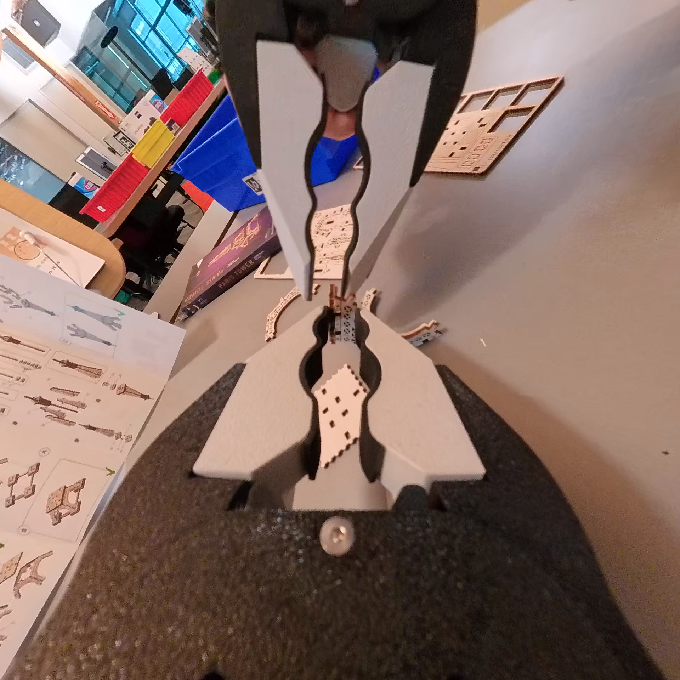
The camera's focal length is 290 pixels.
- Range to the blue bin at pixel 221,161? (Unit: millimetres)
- It's 379 mm away.
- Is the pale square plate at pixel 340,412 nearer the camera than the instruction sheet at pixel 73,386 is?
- Yes.
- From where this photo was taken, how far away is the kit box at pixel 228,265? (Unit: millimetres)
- 349 mm, roughly.
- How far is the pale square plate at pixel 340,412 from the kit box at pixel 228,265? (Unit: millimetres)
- My estimate is 260 mm.
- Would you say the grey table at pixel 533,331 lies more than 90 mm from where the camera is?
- Yes.
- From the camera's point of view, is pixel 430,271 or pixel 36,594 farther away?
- That's pixel 36,594.
